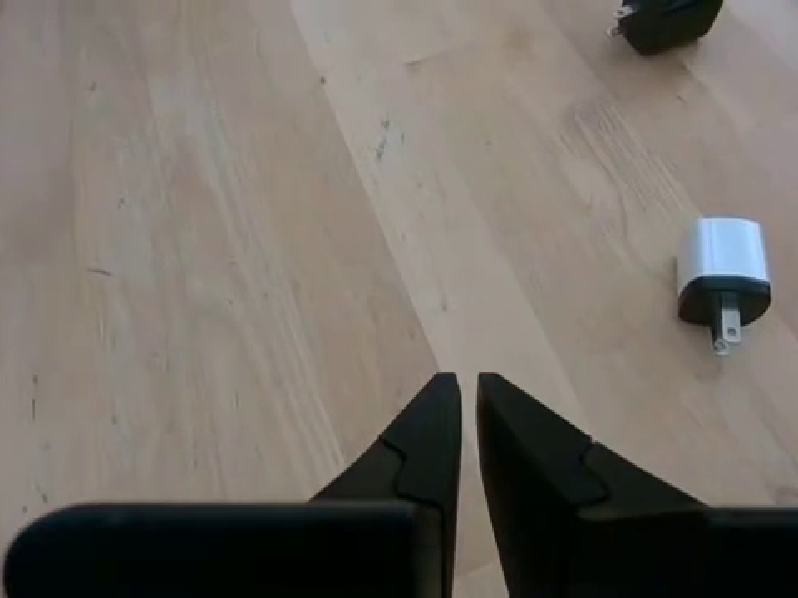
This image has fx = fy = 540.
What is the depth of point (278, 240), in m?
0.254
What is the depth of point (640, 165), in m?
0.262
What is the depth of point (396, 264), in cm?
24.4
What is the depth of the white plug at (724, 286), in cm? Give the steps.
Real size ≈ 5.3 cm
Endpoints: (724, 216), (724, 352)
Apparent size = 352 - 216 = 136 px
Distance = focal length × real size / apparent size = 540 × 5.3 / 136 = 21.0 cm
